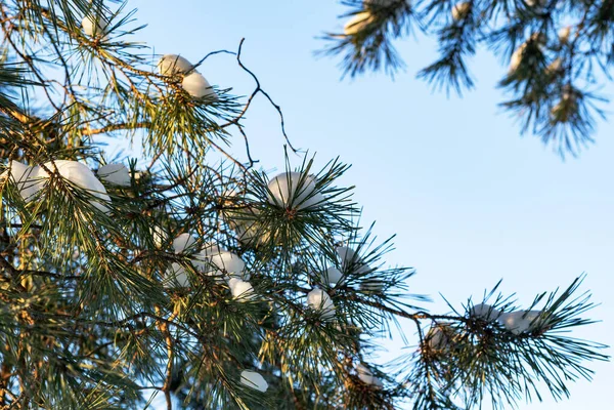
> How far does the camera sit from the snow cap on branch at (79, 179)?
117.9cm
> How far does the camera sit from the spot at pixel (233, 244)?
156.5cm
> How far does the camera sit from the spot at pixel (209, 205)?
153.3cm
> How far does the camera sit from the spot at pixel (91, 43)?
155.8cm
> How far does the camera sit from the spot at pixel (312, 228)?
135.6cm
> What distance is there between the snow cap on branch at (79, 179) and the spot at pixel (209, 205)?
37.5cm
